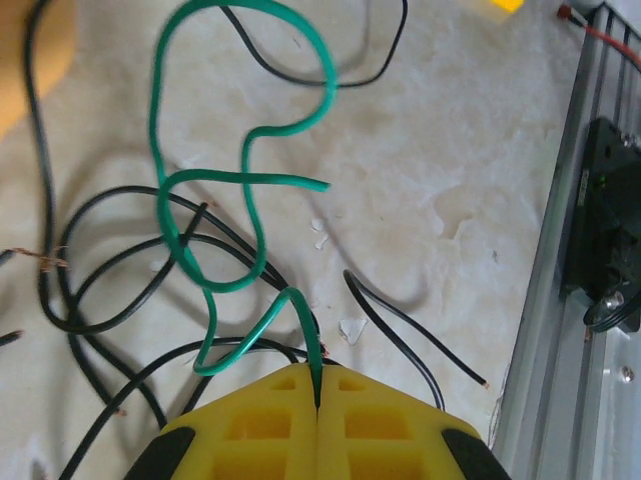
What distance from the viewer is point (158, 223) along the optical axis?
17.6 cm

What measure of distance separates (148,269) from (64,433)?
0.219ft

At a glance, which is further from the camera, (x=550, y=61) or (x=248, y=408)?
(x=550, y=61)

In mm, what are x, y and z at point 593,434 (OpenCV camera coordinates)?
(177, 121, 246)

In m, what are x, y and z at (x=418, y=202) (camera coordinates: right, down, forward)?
(0.065, -0.025, 0.245)

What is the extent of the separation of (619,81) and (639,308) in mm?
283

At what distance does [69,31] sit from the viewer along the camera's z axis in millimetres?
183

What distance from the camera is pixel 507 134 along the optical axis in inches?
12.11

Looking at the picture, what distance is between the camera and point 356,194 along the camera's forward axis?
227 millimetres

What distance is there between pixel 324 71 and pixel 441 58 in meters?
0.113

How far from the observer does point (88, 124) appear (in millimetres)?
177

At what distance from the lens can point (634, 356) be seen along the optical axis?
28.6cm

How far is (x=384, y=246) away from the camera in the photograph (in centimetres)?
22.4

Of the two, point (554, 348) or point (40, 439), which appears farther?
point (554, 348)

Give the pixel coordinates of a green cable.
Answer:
[160, 150]

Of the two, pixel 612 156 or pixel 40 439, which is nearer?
pixel 40 439

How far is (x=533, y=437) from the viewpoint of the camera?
0.226 metres

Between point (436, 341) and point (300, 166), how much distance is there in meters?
0.119
